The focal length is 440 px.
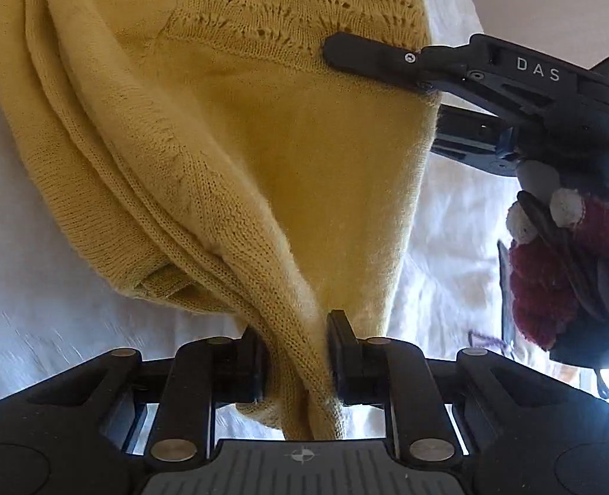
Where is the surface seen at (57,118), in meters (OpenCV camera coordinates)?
(-0.089, -0.046, 0.136)

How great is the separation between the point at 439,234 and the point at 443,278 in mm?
49

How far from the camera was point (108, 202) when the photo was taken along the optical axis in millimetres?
138

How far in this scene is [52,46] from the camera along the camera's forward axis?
0.446ft

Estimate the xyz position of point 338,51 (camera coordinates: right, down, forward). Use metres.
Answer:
(0.015, -0.088, 0.185)

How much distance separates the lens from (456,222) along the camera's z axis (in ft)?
1.667

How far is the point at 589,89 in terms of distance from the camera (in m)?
0.155

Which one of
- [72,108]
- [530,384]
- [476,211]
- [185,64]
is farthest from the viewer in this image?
[476,211]

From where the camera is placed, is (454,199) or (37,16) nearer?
(37,16)

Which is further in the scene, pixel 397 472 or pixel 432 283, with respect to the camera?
pixel 432 283

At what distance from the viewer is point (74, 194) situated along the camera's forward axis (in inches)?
5.37

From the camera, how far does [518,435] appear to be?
0.063 m

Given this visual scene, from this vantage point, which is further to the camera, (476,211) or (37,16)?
(476,211)

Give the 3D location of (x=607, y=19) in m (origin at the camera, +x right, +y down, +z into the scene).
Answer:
(1.456, -1.069, 1.529)

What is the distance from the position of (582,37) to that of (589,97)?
2127mm

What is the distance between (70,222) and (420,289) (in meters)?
0.357

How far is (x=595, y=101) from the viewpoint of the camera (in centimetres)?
15.4

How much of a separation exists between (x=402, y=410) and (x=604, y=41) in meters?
2.270

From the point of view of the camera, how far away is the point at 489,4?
1912 millimetres

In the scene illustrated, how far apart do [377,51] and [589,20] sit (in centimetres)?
218.4

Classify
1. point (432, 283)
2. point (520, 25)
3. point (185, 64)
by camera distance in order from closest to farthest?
point (185, 64)
point (432, 283)
point (520, 25)

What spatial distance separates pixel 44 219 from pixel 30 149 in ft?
0.095

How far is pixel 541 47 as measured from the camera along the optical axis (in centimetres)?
178.1
